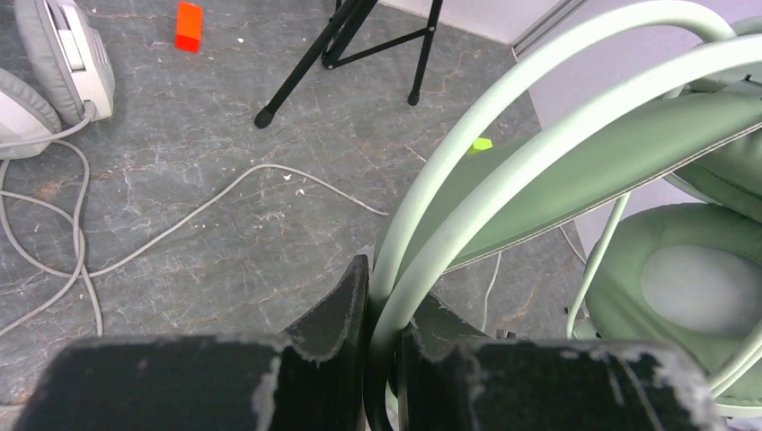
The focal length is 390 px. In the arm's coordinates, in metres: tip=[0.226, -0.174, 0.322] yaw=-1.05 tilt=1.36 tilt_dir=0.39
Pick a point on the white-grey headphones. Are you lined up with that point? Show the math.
White-grey headphones: at (65, 48)
Going straight down, the gripper lands at: (382, 265)
Gap right in the picture ~ -0.177 m
Gap up in the picture ~ 0.211 m
Picture right, in the arm's axes = (cos(yaw), sin(yaw)) = (cos(-1.05), sin(-1.05)) = (0.498, -0.867)
Picture up, in the arm's axes = (-sin(yaw), cos(yaw)) = (0.867, 0.498)
Move = gap right * picture right + gap up * picture up = -0.177 * (0.498, -0.867) + 0.211 * (0.867, 0.498) = (0.095, 0.259) m
New position = tip + move = (0.226, -0.174) + (0.095, 0.259) = (0.321, 0.085) m
Length of the move = sqrt(0.095**2 + 0.259**2) = 0.276 m
Lined up (within 0.02 m)? 0.276 >= 0.02, so no
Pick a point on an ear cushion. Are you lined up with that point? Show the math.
Ear cushion: at (32, 21)
Going straight down, the gripper lands at: (382, 265)
Gap right in the picture ~ -0.199 m
Gap up in the picture ~ 0.224 m
Picture right, in the arm's axes = (cos(yaw), sin(yaw)) = (cos(-1.05), sin(-1.05)) = (0.498, -0.867)
Picture up, in the arm's axes = (-sin(yaw), cos(yaw)) = (0.867, 0.498)
Move = gap right * picture right + gap up * picture up = -0.199 * (0.498, -0.867) + 0.224 * (0.867, 0.498) = (0.095, 0.284) m
New position = tip + move = (0.226, -0.174) + (0.095, 0.284) = (0.321, 0.110) m
Length of the move = sqrt(0.095**2 + 0.284**2) = 0.299 m
Lined up (within 0.02 m)? 0.299 >= 0.02, so no
